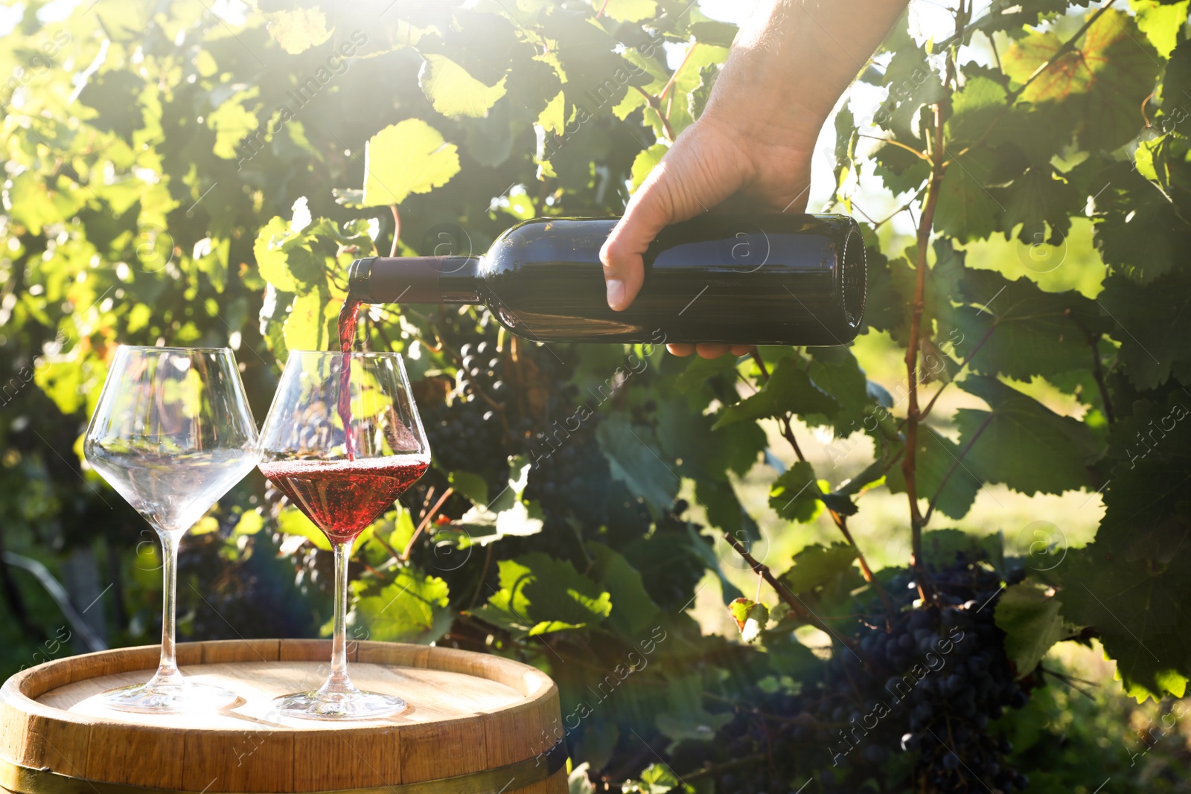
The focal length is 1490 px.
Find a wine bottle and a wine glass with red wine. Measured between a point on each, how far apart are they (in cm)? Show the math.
Wine bottle: at (673, 289), depth ≈ 88.7 cm
Wine glass with red wine: at (342, 482), depth ≈ 83.9 cm
Offset across the image ≈ 22.0 cm
Depth offset = 88.7 - 83.9 = 4.8 cm
Straight-line distance = √(offset across the image² + depth offset²) = √(22.0² + 4.8²) = 22.5 cm
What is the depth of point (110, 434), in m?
0.85
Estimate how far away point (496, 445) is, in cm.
112.1
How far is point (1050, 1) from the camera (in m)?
0.89
